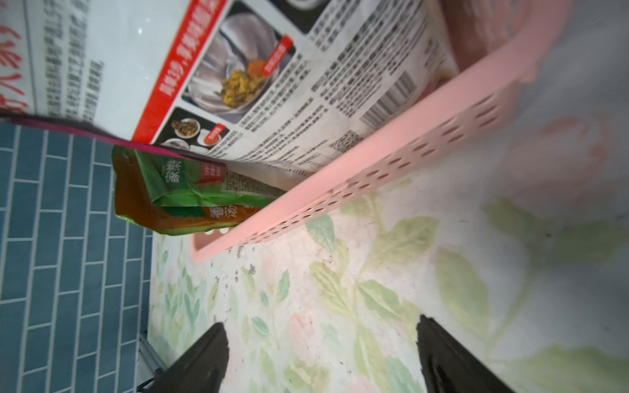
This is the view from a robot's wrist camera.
**Question:** To close the horizontal gap between the green packet at <182, 182> and the gripper by moving only the green packet at <182, 182>, should it be shifted right or left?
**Answer:** Right

**Question:** The green packet at <182, 182> should sit in the middle of the final image. Adding canvas is not allowed, only trimming: which side, left or right?
**Answer:** Right

